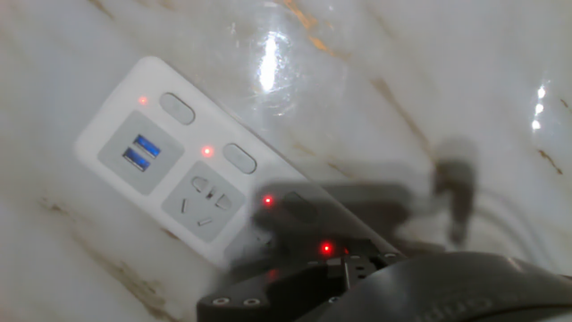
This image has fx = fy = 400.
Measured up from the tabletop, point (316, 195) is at 1.1 in.
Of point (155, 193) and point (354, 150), point (354, 150) is lower.
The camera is 9.8 in above the tabletop.
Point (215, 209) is 1.2 in above the tabletop.
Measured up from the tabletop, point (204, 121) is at 1.1 in.
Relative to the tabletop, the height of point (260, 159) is 1.1 in.
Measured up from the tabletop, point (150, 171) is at 1.2 in.
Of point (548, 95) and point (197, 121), point (197, 121) is higher.
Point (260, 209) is 1.2 in above the tabletop.
